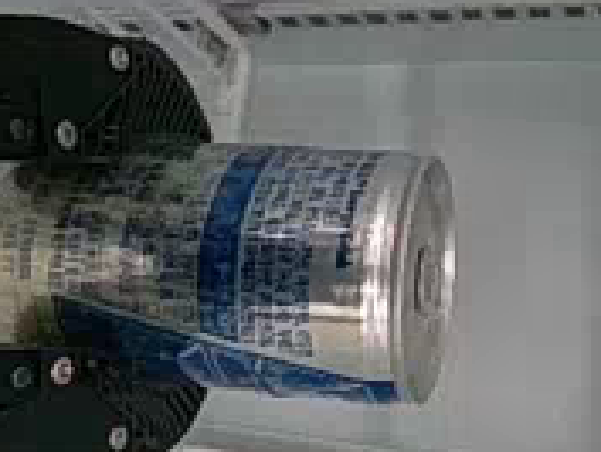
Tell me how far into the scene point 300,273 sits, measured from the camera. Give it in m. 0.151 metres
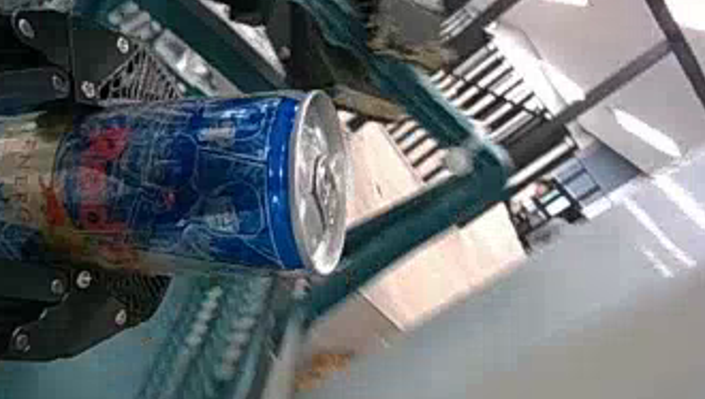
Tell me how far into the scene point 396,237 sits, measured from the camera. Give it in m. 0.199 metres
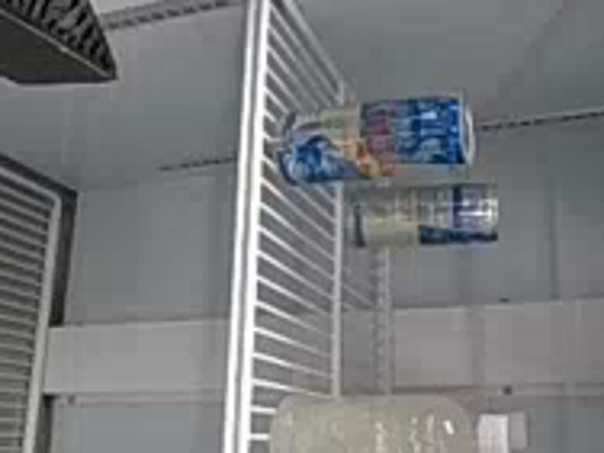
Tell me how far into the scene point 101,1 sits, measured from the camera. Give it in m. 0.573 metres
